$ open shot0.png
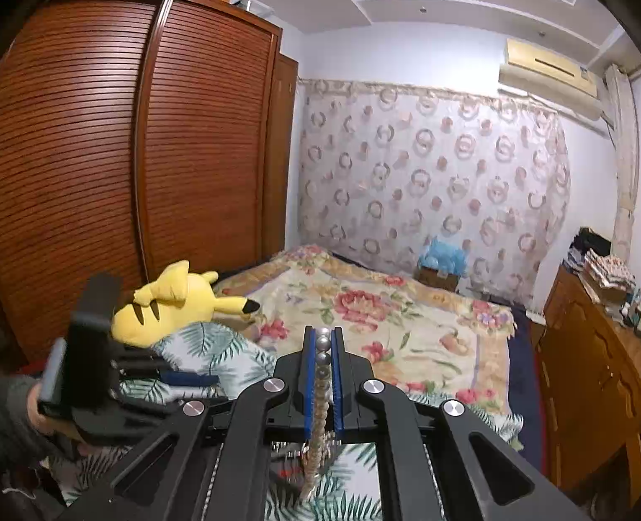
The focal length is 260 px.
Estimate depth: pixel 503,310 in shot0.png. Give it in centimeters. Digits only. 112.5
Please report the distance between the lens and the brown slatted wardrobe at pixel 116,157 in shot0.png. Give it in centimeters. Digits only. 68.0
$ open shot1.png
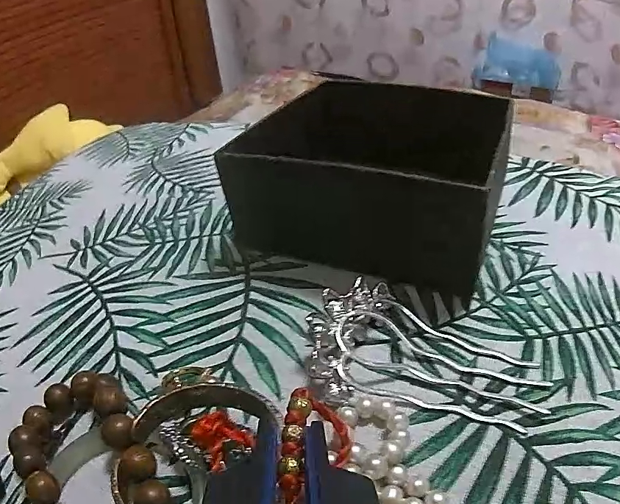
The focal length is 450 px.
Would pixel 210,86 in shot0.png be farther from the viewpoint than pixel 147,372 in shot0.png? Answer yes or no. Yes
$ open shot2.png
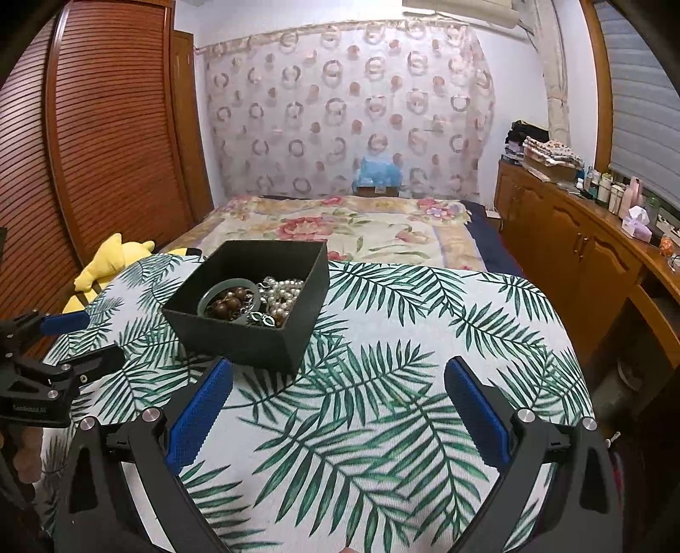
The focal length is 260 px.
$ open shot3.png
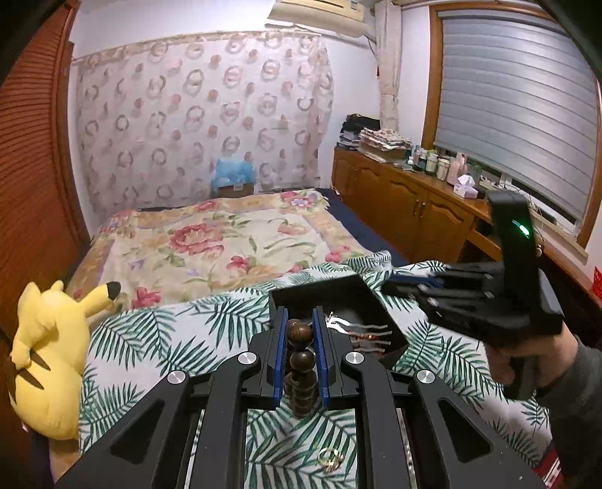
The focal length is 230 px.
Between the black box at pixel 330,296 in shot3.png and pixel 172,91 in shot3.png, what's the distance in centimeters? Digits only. 197.6
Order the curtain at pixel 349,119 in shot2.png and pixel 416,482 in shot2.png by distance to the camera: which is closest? pixel 416,482 in shot2.png
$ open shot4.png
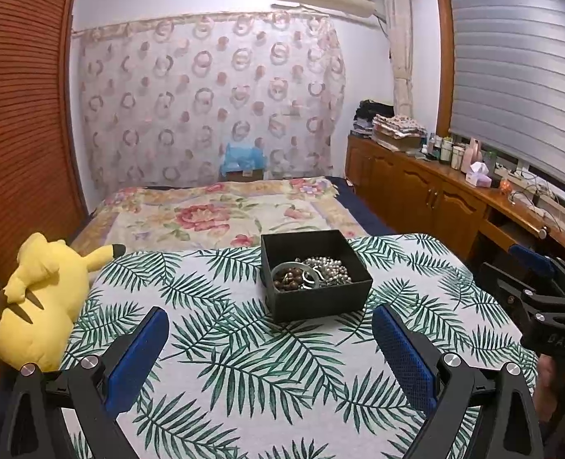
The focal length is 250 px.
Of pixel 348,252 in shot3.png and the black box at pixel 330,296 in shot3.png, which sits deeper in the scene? pixel 348,252 in shot3.png
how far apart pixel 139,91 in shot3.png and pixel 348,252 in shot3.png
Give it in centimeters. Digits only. 197.4
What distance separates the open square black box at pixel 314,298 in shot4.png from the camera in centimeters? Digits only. 29.6
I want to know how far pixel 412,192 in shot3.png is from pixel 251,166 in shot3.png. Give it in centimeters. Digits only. 133.7
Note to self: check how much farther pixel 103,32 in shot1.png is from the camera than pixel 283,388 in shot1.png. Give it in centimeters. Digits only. 85.7
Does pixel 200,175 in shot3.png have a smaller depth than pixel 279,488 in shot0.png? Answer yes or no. No
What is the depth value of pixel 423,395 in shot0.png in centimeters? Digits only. 65.8
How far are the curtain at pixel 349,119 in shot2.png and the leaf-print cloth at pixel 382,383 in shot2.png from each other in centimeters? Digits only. 201.4
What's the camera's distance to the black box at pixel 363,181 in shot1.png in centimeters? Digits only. 18.3
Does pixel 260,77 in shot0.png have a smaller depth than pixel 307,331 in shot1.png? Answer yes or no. No
